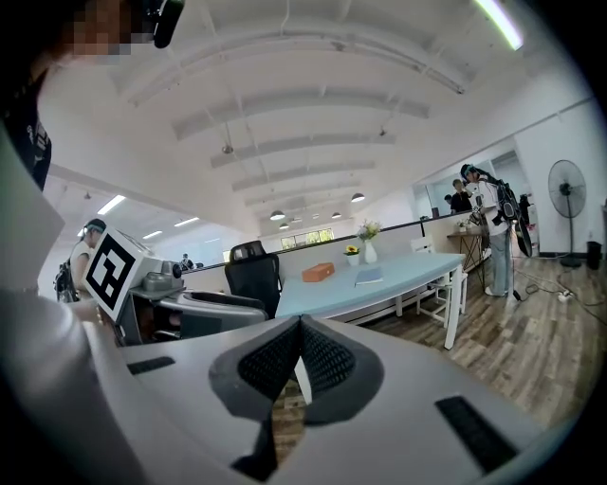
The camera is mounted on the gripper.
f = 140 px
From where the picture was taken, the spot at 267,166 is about 3.9 m away.
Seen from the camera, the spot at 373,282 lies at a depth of 0.7 m.
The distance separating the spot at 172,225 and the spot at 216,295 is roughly 6.4 m.
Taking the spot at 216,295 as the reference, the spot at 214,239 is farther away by 4.8 m.
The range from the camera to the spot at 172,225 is 4.3 m.
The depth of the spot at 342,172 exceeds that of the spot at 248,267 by 3.6 m.
